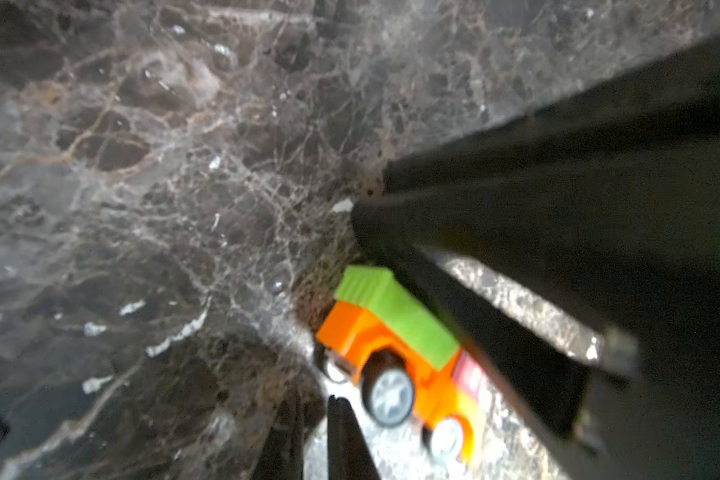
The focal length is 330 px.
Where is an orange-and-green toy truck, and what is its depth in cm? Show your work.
Position in the image: (392, 349)
Edge pixels: (337, 301), (476, 443)
Size in the image = √((476 − 337)² + (443 − 301)²) = 199 px
True size ≈ 5.4 cm
Distance = focal length × true size / size in the image = 330 × 5.4 / 199 = 9.0 cm
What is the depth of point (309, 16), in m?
0.100
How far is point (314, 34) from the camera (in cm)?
10.1
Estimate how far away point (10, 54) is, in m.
0.077
